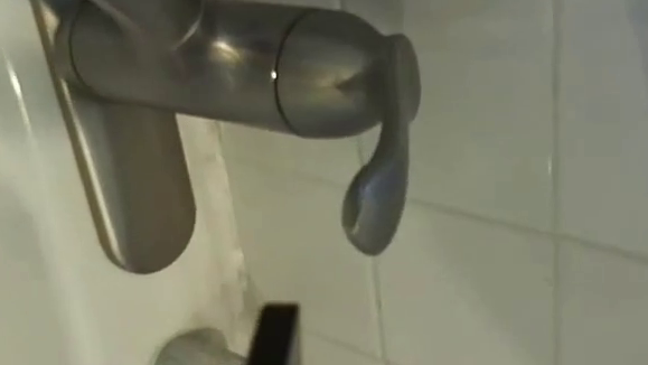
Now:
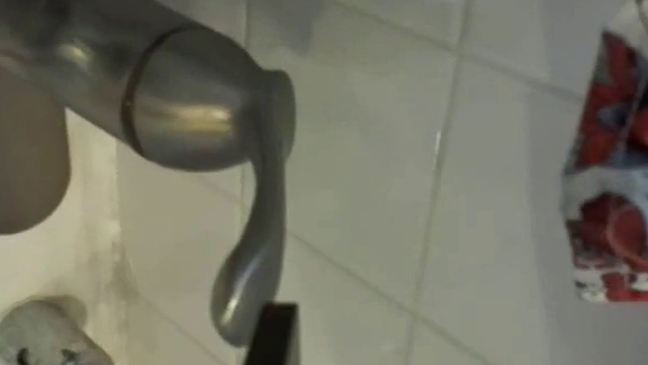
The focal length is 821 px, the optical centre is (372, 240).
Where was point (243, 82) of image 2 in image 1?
[368, 47]
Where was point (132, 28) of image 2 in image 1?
[265, 26]
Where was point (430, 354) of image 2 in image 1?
[578, 270]
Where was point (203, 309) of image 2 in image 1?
[339, 307]
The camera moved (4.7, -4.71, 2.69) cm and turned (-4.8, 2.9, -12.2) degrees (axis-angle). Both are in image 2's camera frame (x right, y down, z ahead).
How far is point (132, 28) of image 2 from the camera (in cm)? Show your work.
Same point in image 1: (265, 26)
Lens distortion: small
With the camera's turn undone = (265, 26) rotated by (4.8, -2.9, 12.2) degrees = (276, -74)
Disparity in x = 276 − 132 = 144 px
Pixels from centre = 276 − 372 = -96 px
Depth = (focal length × move right − pixels from centre × move ahead) / disparity = (821 × 4.7 − (-96) × 2.69) / 144 = (3858.7 − (-258.24)) / 144 = 4116.94 / 144 = 28.6 cm
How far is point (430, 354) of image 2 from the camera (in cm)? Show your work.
Same point in image 1: (578, 270)
Lens distortion: small
With the camera's turn undone = (578, 270) rotated by (4.8, -2.9, 12.2) degrees = (531, 240)
Disparity in y = 240 − 354 = -114 px
Pixels from centre = 240 − 240 = 0 px
Depth = (focal length × move down − pixels from centre × move ahead) / disparity = (821 × (-4.71) − 0 × 2.69) / (-114) = (-3866.91 − 0) / (-114) = -3866.91 / (-114) = 33.9 cm
